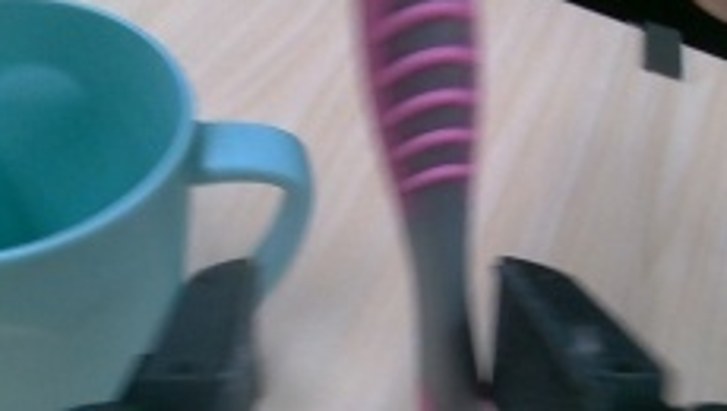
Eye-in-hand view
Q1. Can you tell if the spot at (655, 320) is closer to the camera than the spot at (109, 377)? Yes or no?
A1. no

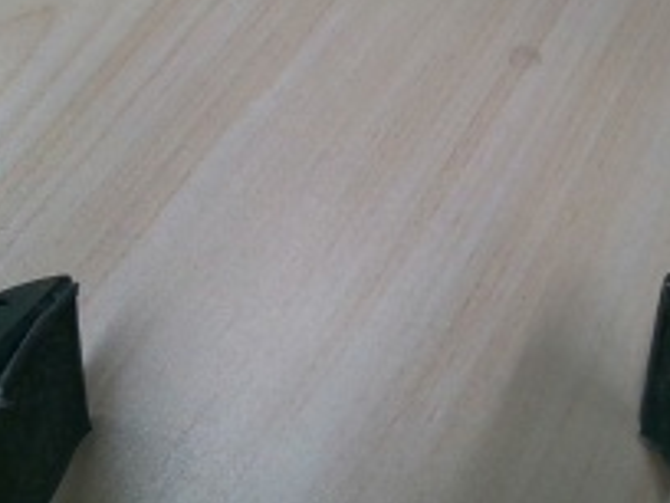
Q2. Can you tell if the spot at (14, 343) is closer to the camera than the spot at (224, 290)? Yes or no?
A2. yes

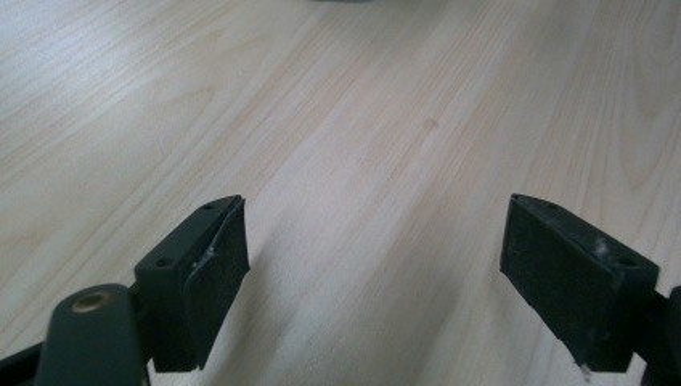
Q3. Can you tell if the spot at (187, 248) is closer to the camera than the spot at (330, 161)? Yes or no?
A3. yes

